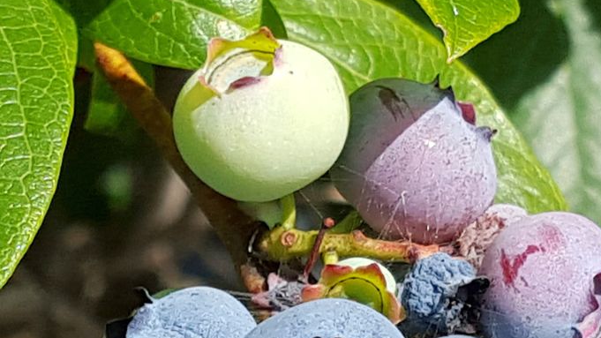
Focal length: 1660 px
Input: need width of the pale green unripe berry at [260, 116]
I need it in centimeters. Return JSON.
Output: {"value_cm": 1.3}
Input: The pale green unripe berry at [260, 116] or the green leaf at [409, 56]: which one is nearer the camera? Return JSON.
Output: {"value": "pale green unripe berry"}
